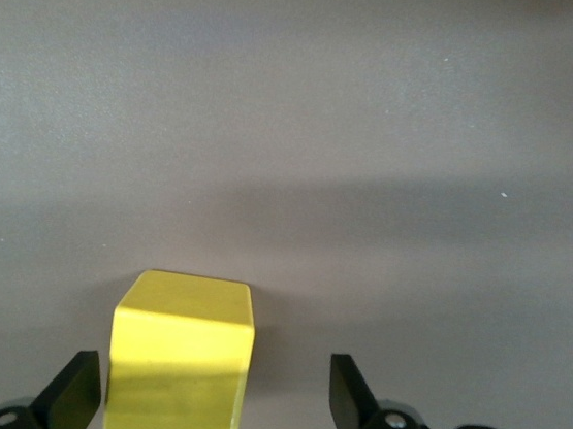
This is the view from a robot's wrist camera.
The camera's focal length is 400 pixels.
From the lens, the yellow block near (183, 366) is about 144mm away.
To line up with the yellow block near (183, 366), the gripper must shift left.
